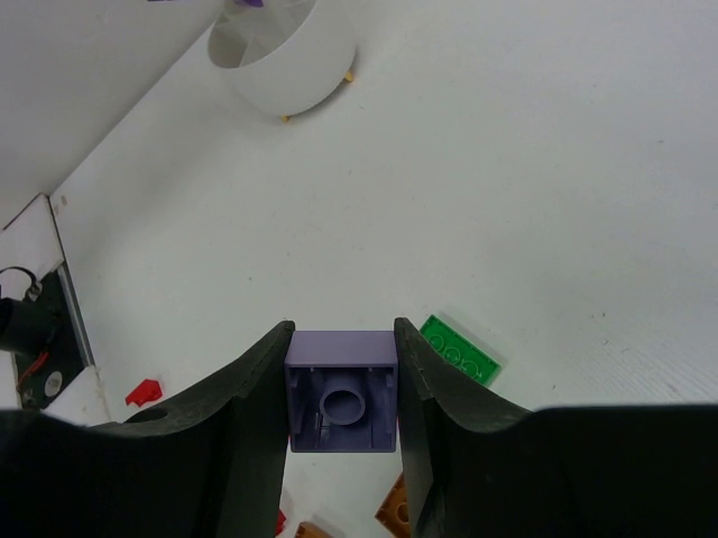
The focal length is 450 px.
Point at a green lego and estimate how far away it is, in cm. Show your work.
Location: (450, 344)
Endpoints: (423, 325), (494, 378)
Size in the image = √((494 − 423)² + (378 − 325)²) = 89 px
Physical size ≈ 6.5 cm
Depth = focal length × physical size ÷ size in the image = 450 × 6.5 ÷ 89 = 32.9 cm
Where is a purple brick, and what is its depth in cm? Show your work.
Location: (340, 372)
Endpoints: (341, 331), (341, 451)
Size in the image = 451 − 331 = 120 px
Physical size ≈ 3.5 cm
Depth = focal length × physical size ÷ size in the image = 450 × 3.5 ÷ 120 = 13.1 cm
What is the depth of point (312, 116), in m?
0.506
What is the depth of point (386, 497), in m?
0.313
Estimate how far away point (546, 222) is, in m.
0.337
